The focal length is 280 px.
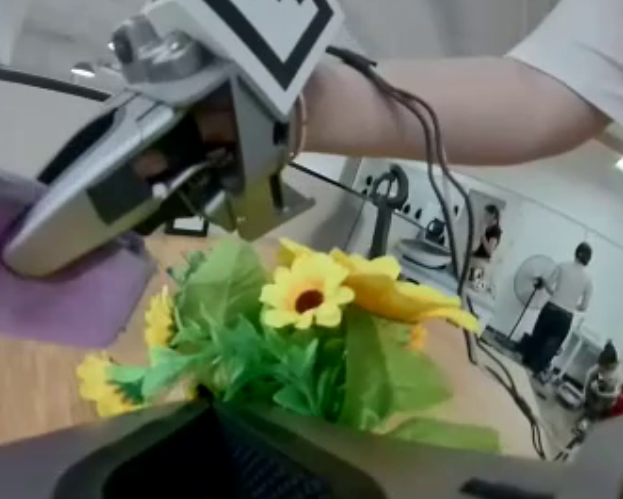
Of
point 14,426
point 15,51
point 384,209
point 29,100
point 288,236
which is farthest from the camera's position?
point 15,51

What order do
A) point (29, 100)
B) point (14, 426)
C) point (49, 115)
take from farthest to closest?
point (49, 115)
point (29, 100)
point (14, 426)

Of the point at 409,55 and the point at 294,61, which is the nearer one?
the point at 294,61

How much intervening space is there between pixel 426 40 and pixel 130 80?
16.186 feet

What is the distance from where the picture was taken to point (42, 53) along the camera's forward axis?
9.498 feet

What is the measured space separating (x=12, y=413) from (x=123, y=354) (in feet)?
0.356

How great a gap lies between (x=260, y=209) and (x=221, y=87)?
8.0cm

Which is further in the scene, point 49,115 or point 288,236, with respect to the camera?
point 288,236

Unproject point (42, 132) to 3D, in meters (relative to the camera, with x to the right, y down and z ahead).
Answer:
(-0.401, -0.199, 0.293)

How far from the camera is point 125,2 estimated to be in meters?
2.926

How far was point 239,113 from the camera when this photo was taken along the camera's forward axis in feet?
0.334

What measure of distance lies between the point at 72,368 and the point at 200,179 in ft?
0.582

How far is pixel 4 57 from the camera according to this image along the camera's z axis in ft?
7.677

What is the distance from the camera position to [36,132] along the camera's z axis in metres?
0.285

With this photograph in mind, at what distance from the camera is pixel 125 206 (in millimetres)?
92

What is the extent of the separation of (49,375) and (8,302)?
108 millimetres

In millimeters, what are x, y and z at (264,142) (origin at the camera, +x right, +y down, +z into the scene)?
(-18, -46, 118)

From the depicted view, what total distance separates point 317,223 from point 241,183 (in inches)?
40.61

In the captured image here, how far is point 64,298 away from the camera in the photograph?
9.4cm

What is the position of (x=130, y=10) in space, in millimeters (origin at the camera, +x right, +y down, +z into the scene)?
(-2468, -3942, 3114)

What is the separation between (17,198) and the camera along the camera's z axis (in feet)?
0.233

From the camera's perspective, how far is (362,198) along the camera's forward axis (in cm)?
147.6
